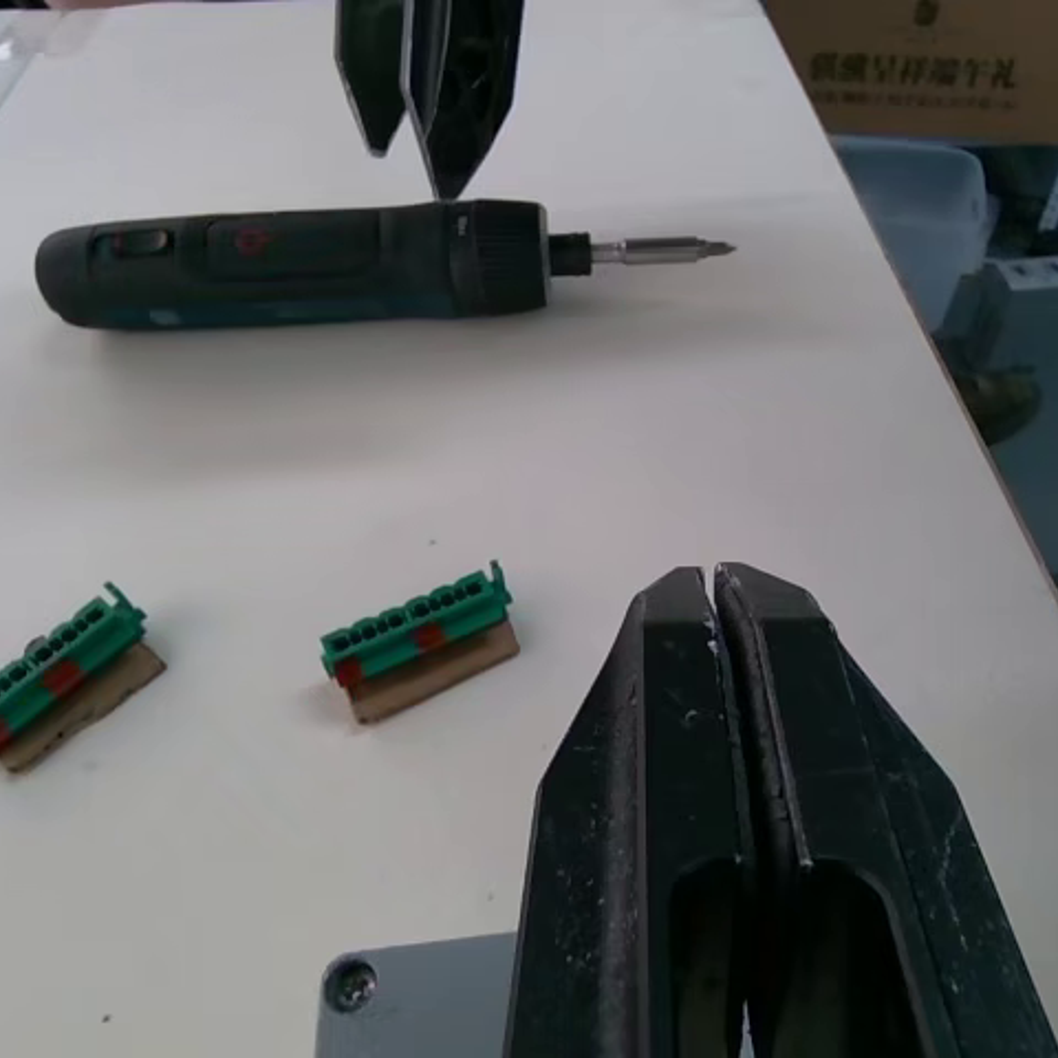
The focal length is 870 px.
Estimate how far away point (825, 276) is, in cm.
34.0
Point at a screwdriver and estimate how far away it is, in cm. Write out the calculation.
Location: (437, 258)
Opposite edges: (38, 281), (730, 245)
Apparent span = √((730 - 38)² + (281 - 245)²) = 693 px
True span ≈ 25.1 cm
Depth = focal length · true span / apparent span = 870 · 25.1 / 693 = 31.5 cm
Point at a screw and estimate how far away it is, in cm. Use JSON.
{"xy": [349, 990], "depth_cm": 13.0}
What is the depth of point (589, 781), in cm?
6.6
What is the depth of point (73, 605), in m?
0.241
